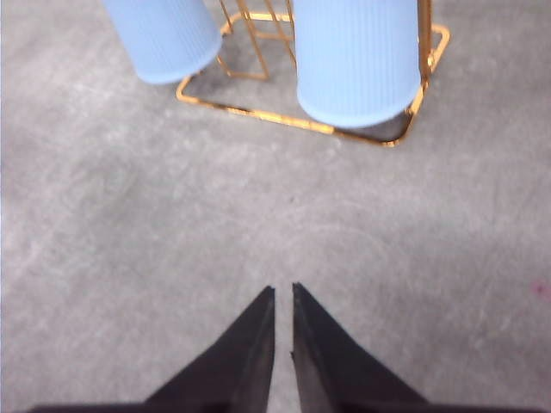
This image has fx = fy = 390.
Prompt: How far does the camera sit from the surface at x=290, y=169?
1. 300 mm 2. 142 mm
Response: 1

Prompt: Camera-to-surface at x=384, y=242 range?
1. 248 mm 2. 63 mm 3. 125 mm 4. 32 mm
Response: 1

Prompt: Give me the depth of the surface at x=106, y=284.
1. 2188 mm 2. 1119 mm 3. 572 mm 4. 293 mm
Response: 4

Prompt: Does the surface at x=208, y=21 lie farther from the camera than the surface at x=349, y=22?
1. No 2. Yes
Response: 2

